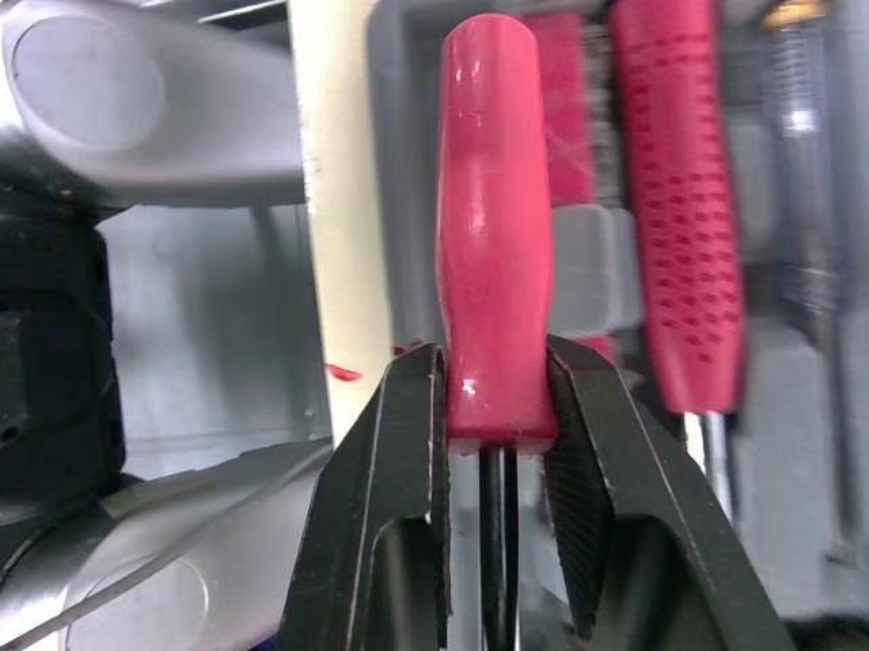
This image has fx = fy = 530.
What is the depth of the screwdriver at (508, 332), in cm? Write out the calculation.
Physical span ≈ 1.6 cm
Edge pixels: (447, 333), (546, 332)
Apparent span = √((546 − 447)² + (333 − 332)²) = 99 px
Depth = focal length × physical span / apparent span = 530 × 1.6 / 99 = 8.6 cm
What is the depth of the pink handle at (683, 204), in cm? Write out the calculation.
Physical span ≈ 2.0 cm
Edge pixels: (634, 209), (730, 200)
Apparent span = √((730 − 634)² + (209 − 200)²) = 96 px
Depth = focal length × physical span / apparent span = 530 × 2.0 / 96 = 11.0 cm
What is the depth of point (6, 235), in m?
0.228
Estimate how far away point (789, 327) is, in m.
0.119
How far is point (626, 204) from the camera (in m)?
0.125
